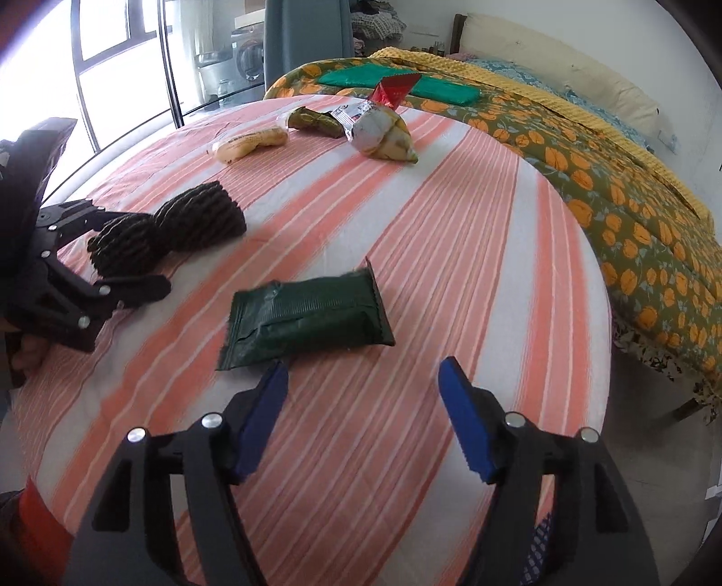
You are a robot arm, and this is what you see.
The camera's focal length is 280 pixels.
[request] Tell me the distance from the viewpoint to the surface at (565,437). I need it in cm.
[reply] 6.3cm
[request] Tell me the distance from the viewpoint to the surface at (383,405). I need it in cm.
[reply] 12.0cm
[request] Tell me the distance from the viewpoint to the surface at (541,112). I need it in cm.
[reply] 56.1cm
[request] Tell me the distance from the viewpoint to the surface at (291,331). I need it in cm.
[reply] 12.2cm
